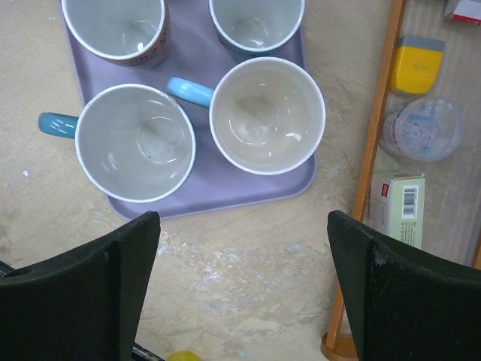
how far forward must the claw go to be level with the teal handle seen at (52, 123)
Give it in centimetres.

Around 8.3 centimetres.

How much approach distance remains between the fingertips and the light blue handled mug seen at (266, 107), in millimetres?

Around 168 millimetres.

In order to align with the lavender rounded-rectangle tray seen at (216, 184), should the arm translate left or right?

Left.

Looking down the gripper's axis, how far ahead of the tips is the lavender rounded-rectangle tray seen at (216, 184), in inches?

Around 4.6 inches.

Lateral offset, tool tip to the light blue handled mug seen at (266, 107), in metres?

Right: 0.023 metres.

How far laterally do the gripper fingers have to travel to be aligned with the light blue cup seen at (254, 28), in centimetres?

Right: 1.0 centimetres.

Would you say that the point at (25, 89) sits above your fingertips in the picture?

Yes.

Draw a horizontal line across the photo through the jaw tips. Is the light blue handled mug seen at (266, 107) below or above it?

Above.

